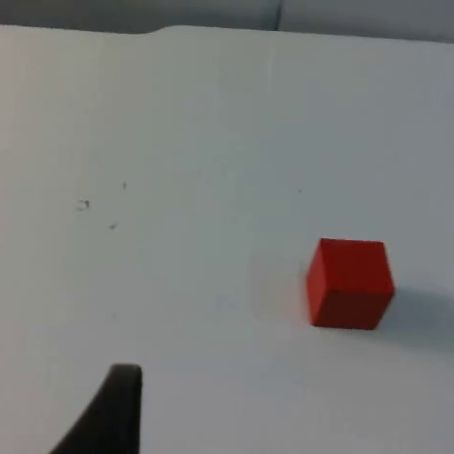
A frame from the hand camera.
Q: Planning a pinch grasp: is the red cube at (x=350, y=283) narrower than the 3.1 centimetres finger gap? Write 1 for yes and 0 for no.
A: 0
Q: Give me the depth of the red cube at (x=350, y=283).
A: It's about 17.0 inches away.
